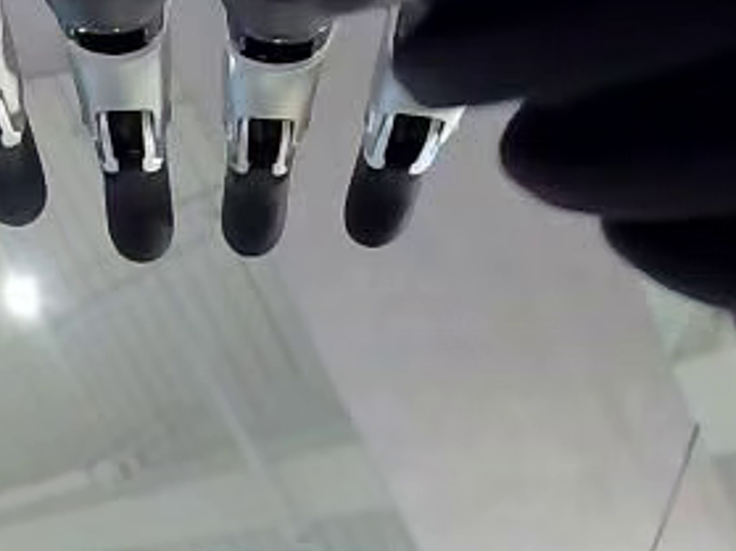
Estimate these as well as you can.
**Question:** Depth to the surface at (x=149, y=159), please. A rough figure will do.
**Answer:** 16 centimeters

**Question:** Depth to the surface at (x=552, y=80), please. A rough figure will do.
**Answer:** 7 centimeters

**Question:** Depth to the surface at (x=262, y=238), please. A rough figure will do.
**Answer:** 19 centimeters

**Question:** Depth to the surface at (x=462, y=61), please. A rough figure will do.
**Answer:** 8 centimeters

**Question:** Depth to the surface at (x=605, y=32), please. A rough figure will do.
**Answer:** 7 centimeters

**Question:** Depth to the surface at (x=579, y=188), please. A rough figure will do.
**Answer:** 9 centimeters

